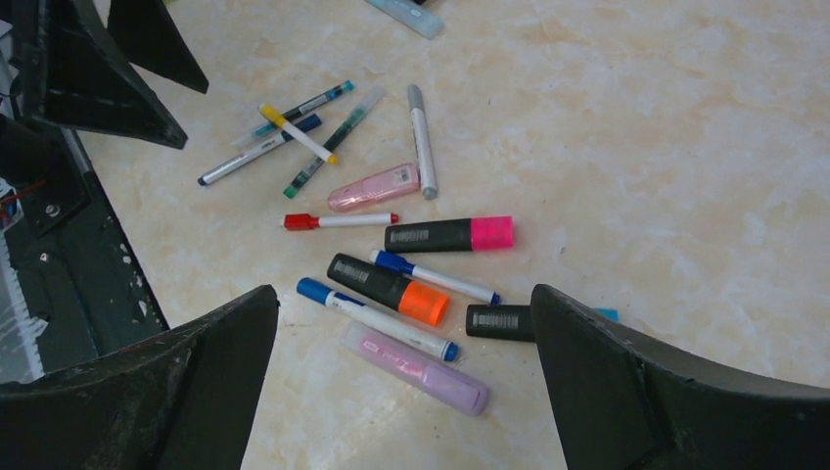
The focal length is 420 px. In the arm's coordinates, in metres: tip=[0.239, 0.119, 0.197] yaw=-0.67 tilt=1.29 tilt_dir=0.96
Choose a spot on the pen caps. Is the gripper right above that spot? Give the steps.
Pen caps: at (314, 290)
Where the gripper would land: (460, 363)
Gap right in the picture ≈ -0.117 m
Gap up in the picture ≈ 0.061 m
Picture right, in the arm's axes = (cos(yaw), sin(yaw)) = (cos(-0.67), sin(-0.67)) = (0.784, -0.621)
Picture up, in the arm's axes = (-sin(yaw), cos(yaw)) = (0.621, 0.784)
Move = gap right × picture right + gap up × picture up = -0.117 × (0.784, -0.621) + 0.061 × (0.621, 0.784) = (-0.054, 0.120) m
Goal = tip + move = (0.239, 0.119) + (-0.054, 0.120) = (0.185, 0.239) m
Length of the move = √((-0.054)² + 0.120²) = 0.132 m
Lined up (within 0.02 m)? 0.132 ≥ 0.02, so no
